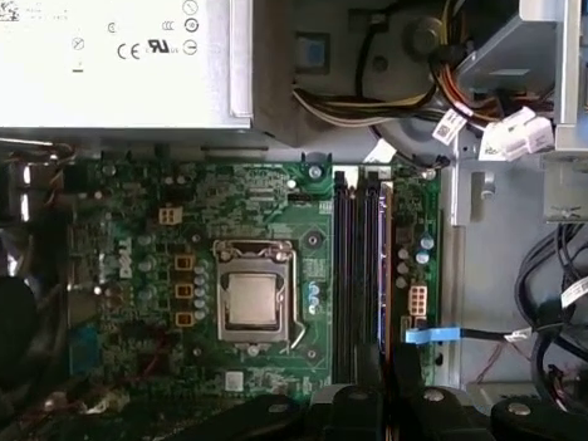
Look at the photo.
the CPU socket at <258, 309>, width
A) 0.4 in
B) 0.9 in
C) 1.9 in
C)
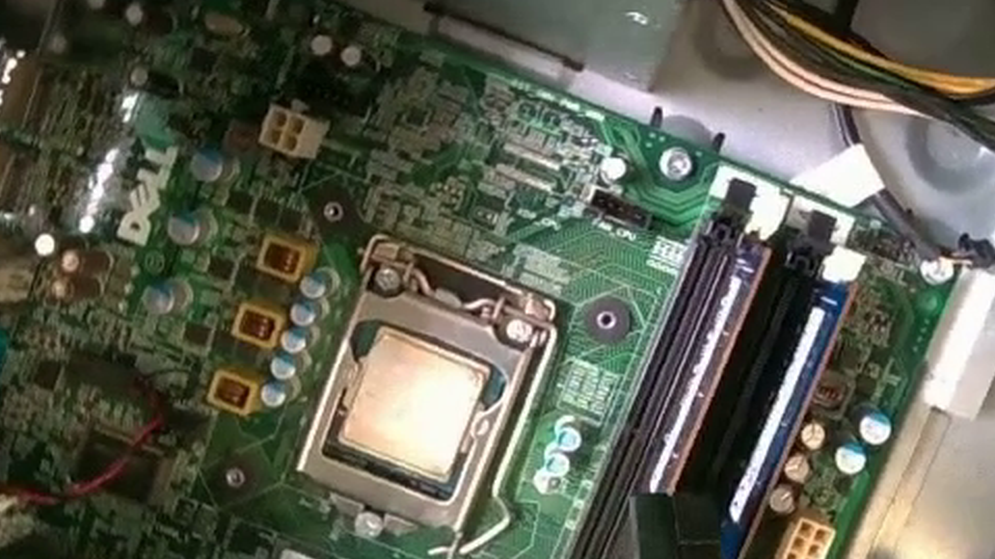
the processor socket at <445, 352>, width
A) 3.9 in
B) 2.8 in
C) 2.0 in
D) 5.5 in
C)
